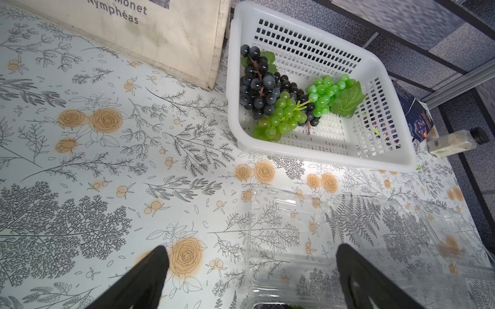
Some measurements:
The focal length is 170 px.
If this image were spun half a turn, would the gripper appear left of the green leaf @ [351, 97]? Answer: No
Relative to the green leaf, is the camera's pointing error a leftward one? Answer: Yes
